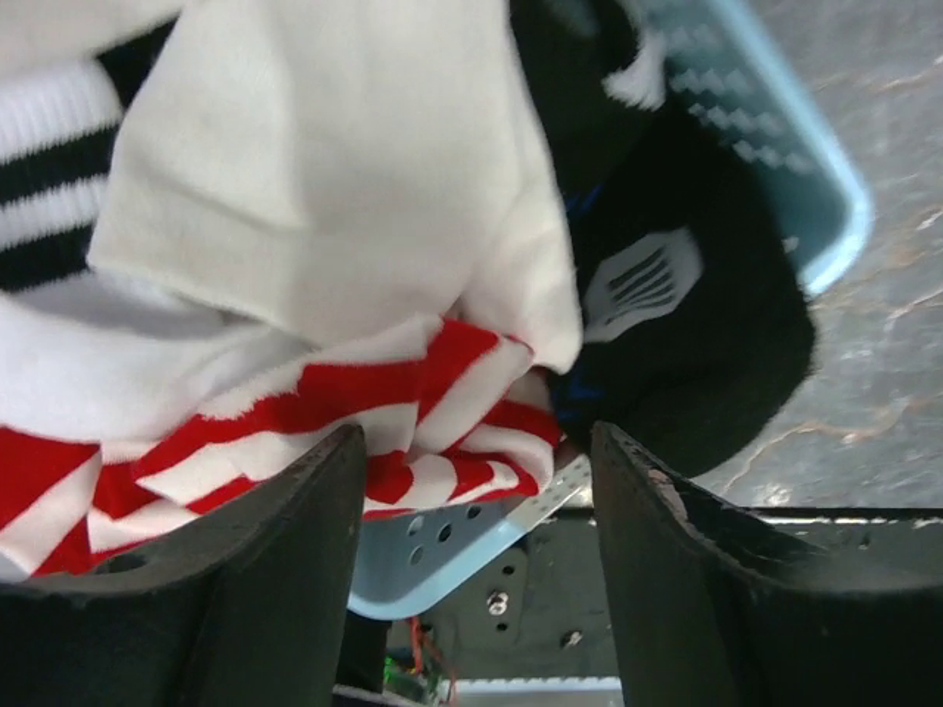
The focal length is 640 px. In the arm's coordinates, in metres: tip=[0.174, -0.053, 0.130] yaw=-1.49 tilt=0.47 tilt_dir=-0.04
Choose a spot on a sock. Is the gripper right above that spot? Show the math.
Sock: pixel (693, 364)
Going straight down, the gripper lands at: (474, 420)
Error right in the picture: about 0.058 m
Error up in the picture: about 0.007 m
Picture right, in the arm's axes = (cos(yaw), sin(yaw)) = (cos(-1.49), sin(-1.49)) = (0.081, -0.997)
Picture up, in the arm's axes = (-sin(yaw), cos(yaw)) = (0.997, 0.081)
Move = error right * picture right + error up * picture up = 0.058 * (0.081, -0.997) + 0.007 * (0.997, 0.081) = (0.012, -0.057) m
Target = tip + move = (0.174, -0.053) + (0.012, -0.057) = (0.186, -0.110) m
Length of the move = sqrt(0.012^2 + (-0.057)^2) = 0.058 m
Lined up (within 0.02 m)? 0.058 >= 0.02, so no
